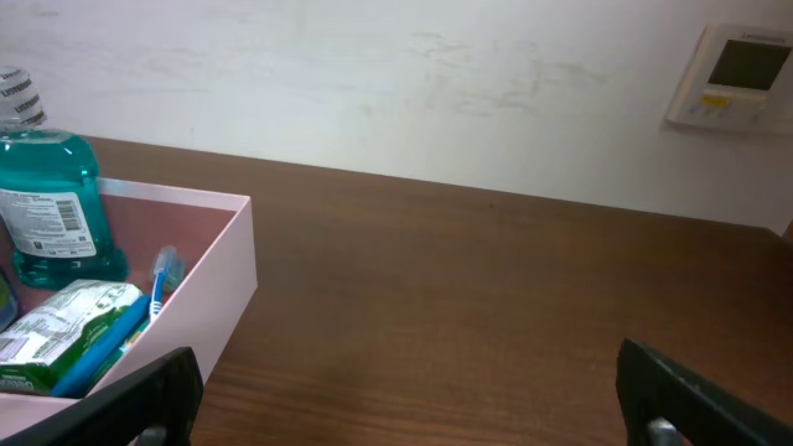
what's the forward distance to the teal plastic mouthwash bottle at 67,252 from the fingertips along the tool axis 20.0 cm.
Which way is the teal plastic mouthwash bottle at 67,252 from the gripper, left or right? Left.
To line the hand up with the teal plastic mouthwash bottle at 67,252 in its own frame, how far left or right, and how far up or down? Left 25.6 cm / down 8.0 cm.
